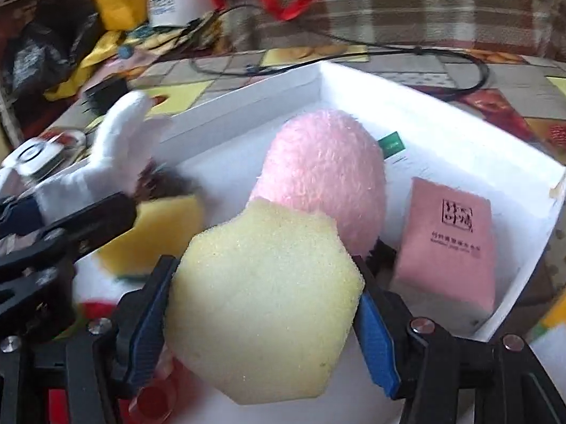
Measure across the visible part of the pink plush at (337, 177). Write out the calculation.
True size ≈ 5.7 cm
Endpoints: (271, 143), (386, 203)
Size in pixels = √((386 − 271)² + (203 − 143)²) = 130 px
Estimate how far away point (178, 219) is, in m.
0.176
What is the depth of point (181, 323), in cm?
8.8
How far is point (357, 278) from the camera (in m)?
0.092
